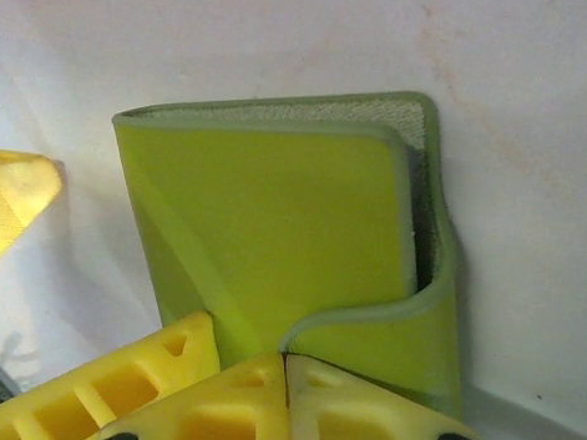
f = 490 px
less depth (the surface at 55,196 vs the surface at 521,79) - the surface at 521,79
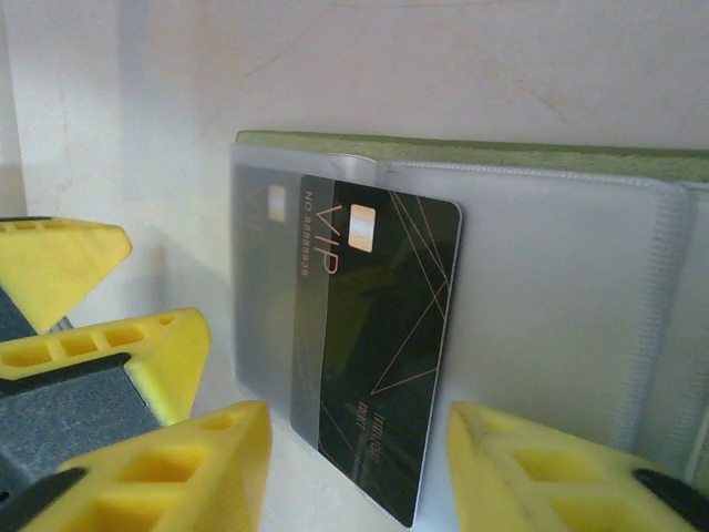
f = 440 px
less depth (the surface at 285,47 vs the surface at 57,188) - the surface at 285,47
